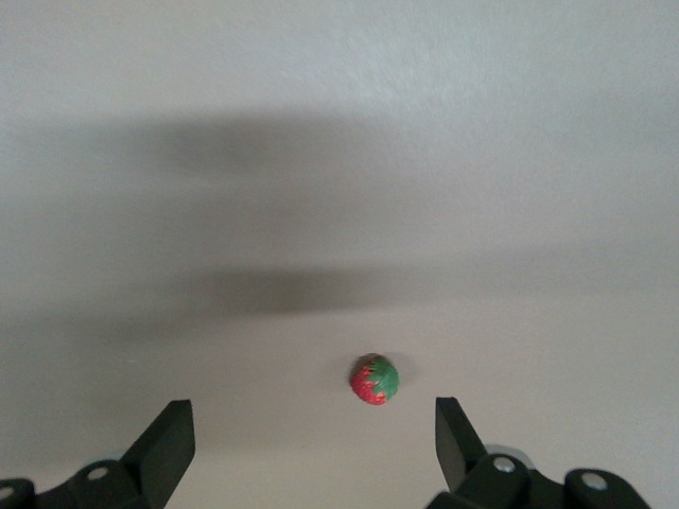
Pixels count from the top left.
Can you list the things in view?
A strawberry, two black gripper fingers, a pale surface
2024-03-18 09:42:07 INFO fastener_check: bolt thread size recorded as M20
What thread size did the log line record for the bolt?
M20
Where along the depth axis is the strawberry at (376, 380), counting from the camera? A rough figure will do. Reply in plain English.
Roughly 296 mm from the viewpoint.
how far away is point (523, 245) from the camera in this shot
A rough figure will do. Reply in plain English.
Point (523, 245) sits about 282 mm away.
How far away from the viewer does point (514, 442) sit? A rough figure will do. Reply in plain English.
It's roughly 345 mm from the lens.
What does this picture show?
It shows a small strawberry-like object on a plain light surface, with the black fingers of a gripper at the bottom edge.
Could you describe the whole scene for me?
A small red and green strawberry, possibly a toy, sits on a plain pale grey surface. Two black gripper fingers reach in from the bottom corners, one on each side. Soft, blurry shadows stretch across the surface behind the strawberry.
